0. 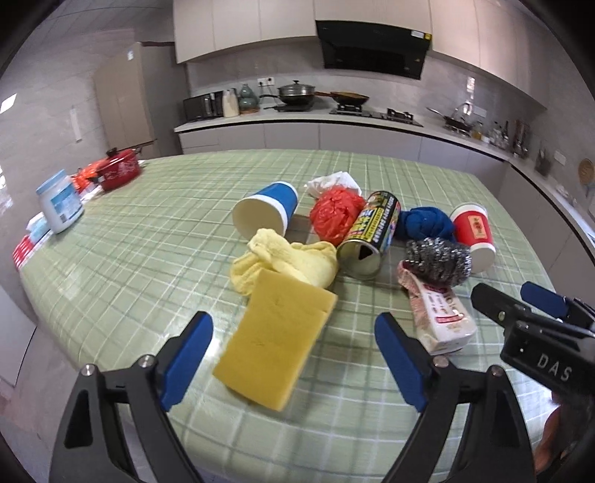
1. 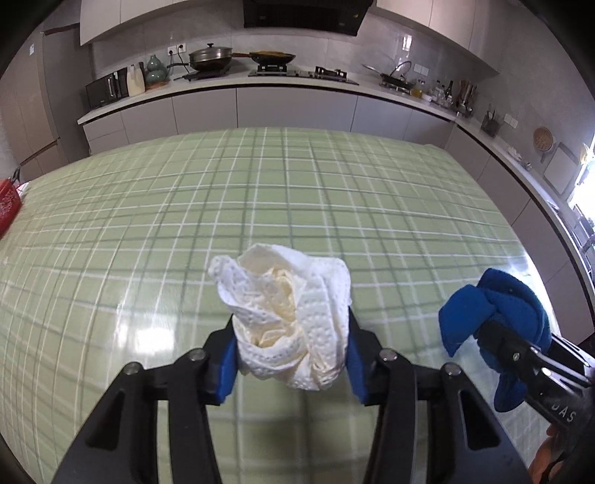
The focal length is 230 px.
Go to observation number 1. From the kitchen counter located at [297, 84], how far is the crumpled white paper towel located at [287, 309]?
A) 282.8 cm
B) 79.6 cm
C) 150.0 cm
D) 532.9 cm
C
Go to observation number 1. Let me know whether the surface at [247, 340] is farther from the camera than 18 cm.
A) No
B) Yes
A
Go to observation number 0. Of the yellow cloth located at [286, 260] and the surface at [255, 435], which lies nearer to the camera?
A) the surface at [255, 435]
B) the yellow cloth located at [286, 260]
A
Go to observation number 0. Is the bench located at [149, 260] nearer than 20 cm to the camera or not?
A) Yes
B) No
B
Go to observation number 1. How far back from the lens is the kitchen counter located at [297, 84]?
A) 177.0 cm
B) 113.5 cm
B
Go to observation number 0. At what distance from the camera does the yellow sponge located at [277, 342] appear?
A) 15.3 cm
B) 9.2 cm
A
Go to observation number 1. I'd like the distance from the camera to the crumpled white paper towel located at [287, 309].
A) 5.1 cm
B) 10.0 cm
B
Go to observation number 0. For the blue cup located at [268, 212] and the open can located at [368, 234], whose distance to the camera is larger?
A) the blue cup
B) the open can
A
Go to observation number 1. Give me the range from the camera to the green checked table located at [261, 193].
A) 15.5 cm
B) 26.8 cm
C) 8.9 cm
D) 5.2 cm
B
